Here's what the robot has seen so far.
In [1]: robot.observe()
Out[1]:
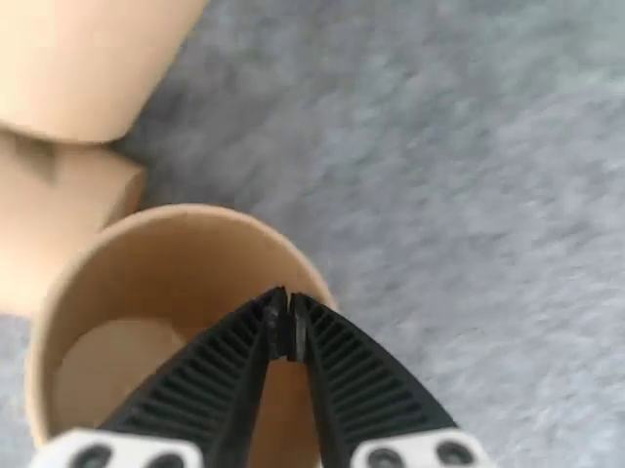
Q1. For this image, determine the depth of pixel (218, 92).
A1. 148 millimetres.

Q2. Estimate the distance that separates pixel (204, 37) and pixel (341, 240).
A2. 83 millimetres.

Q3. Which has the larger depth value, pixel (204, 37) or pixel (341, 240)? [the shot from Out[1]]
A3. Pixel (341, 240).

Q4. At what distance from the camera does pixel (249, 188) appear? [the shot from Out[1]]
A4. 159 millimetres.

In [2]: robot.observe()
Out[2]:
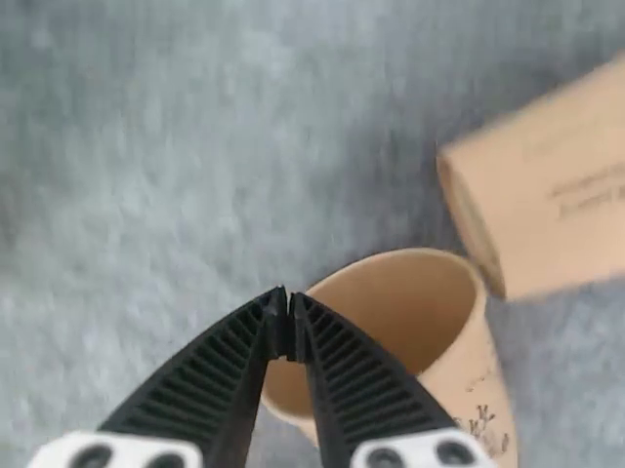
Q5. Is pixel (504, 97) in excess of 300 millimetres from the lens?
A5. No.

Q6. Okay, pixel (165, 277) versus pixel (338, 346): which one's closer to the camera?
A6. Pixel (338, 346).

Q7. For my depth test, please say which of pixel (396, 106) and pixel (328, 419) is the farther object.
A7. Pixel (396, 106).

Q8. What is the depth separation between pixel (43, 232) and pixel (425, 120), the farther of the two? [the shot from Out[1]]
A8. 32 millimetres.

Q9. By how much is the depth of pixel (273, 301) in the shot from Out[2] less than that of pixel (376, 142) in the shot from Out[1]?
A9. 29 millimetres.

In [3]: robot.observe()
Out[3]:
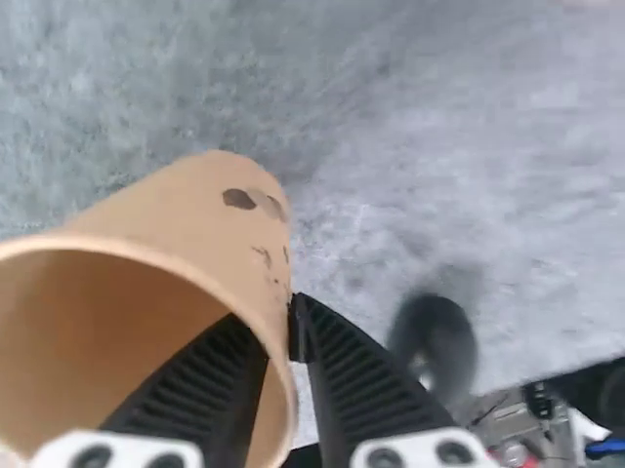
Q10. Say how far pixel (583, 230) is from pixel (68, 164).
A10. 235 millimetres.

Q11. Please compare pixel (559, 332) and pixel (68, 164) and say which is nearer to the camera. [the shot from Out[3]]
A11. Pixel (68, 164).

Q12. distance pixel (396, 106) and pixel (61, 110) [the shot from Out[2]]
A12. 123 millimetres.

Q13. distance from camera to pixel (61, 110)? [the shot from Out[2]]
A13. 160 millimetres.

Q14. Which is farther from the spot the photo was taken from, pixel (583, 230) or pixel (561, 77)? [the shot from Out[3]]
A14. Pixel (583, 230).

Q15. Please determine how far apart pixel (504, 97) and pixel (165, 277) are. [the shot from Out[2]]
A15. 147 millimetres.

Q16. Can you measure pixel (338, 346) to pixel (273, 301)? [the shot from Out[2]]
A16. 24 millimetres.

